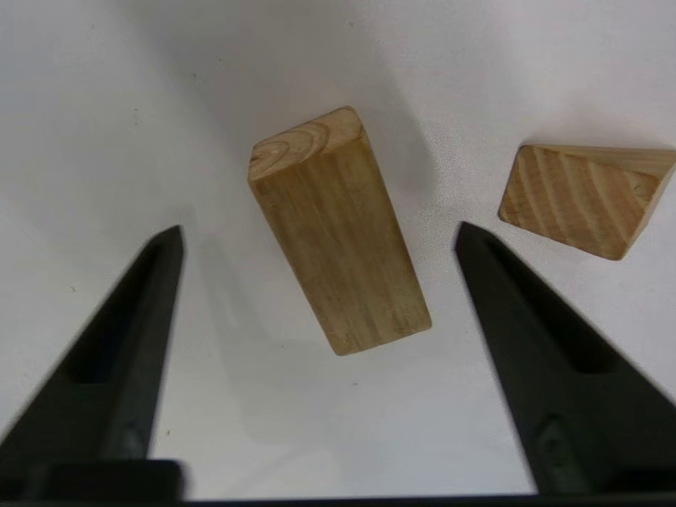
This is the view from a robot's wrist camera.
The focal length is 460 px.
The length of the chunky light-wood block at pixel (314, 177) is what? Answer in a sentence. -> The span of the chunky light-wood block at pixel (314, 177) along its longest direction is 2.5 inches.
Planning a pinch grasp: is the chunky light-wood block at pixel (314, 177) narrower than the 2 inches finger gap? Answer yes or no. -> yes
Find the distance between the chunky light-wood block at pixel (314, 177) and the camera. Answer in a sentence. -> The chunky light-wood block at pixel (314, 177) sits 4.0 inches from the camera.
